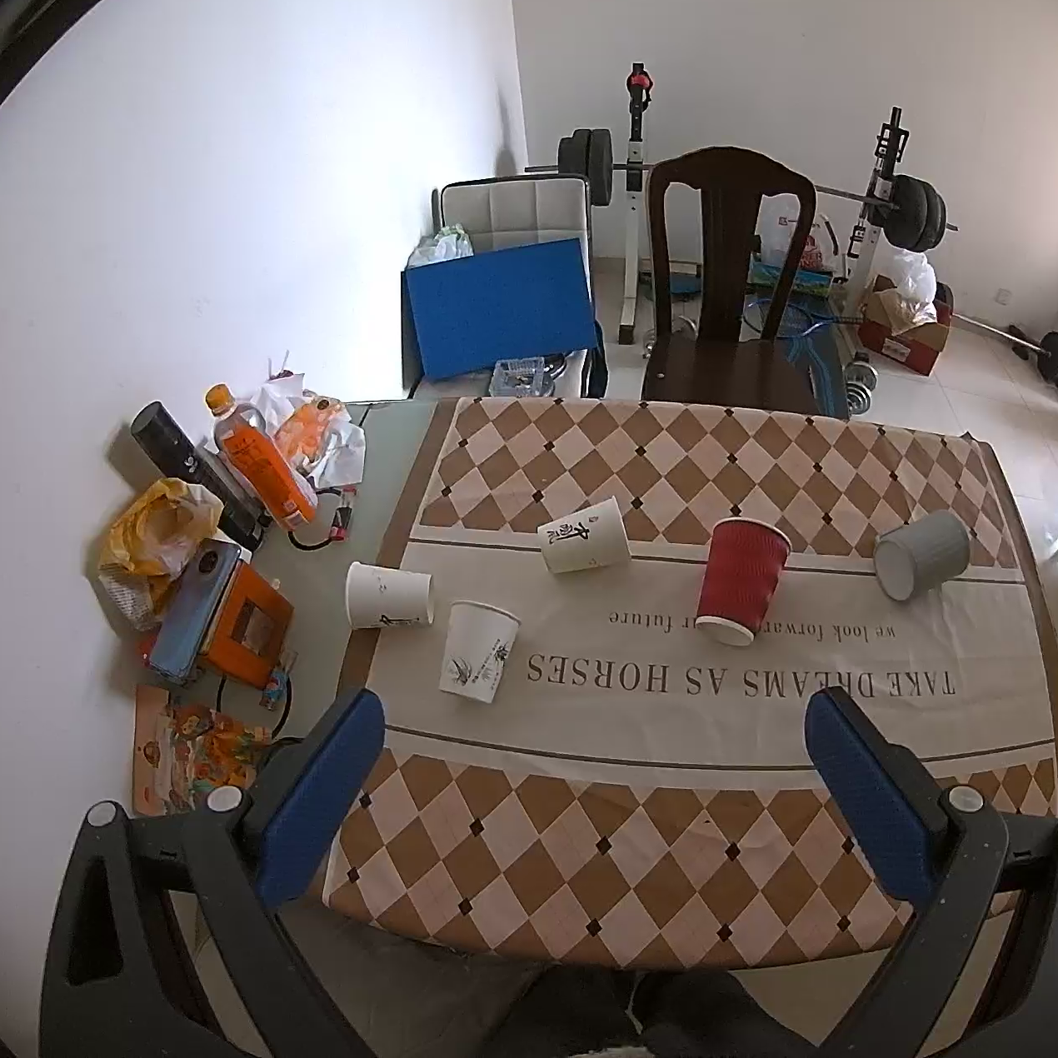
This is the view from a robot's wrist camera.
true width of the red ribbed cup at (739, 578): 3.0 inches
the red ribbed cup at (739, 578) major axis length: 4.8 inches
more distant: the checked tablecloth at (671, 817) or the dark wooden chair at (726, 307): the dark wooden chair
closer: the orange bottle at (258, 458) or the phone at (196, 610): the phone
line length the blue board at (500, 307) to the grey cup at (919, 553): 41.3 inches
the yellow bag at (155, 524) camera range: 16.8 inches
